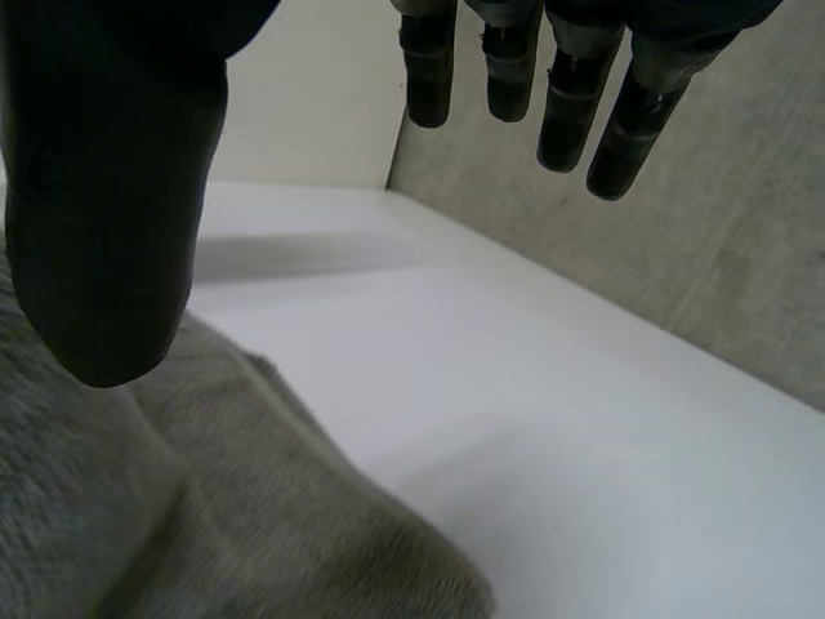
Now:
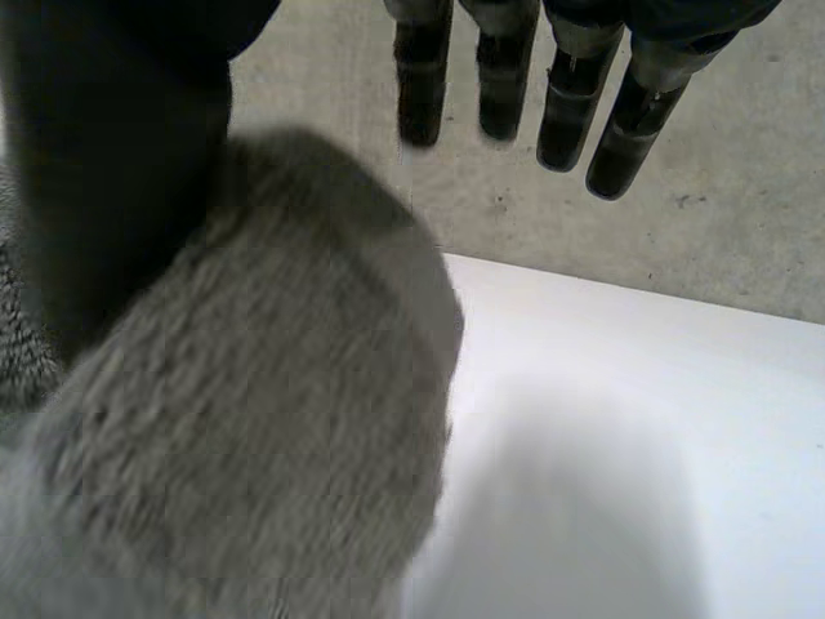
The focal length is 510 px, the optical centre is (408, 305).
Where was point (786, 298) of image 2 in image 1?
out of view
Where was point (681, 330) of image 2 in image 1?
out of view
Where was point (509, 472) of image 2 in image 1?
out of view
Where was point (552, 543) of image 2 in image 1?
out of view
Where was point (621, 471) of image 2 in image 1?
out of view
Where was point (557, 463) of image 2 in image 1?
out of view
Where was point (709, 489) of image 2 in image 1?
out of view
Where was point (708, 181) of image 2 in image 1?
out of view
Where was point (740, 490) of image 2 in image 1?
out of view
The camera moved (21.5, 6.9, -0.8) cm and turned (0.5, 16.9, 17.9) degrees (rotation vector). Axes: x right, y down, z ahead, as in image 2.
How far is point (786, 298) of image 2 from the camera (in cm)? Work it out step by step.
Same point in image 1: out of view, so can't triangulate
Estimated depth ≈ 53.1 cm
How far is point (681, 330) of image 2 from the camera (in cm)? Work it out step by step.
Same point in image 1: out of view, so can't triangulate
Estimated depth ≈ 50.9 cm
